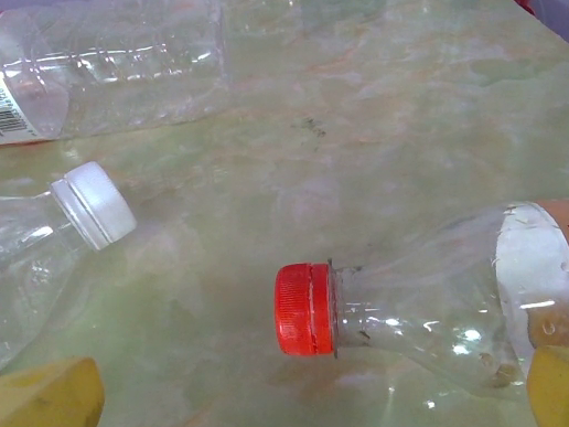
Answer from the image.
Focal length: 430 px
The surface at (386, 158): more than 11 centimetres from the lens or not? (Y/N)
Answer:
Y
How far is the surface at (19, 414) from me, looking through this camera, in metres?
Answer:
0.073 metres
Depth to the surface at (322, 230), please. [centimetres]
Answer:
19.6 centimetres
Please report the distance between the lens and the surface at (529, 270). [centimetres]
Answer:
11.4 centimetres
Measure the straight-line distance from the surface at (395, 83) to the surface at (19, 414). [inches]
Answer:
9.8 inches
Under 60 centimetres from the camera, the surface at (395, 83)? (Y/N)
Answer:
Y
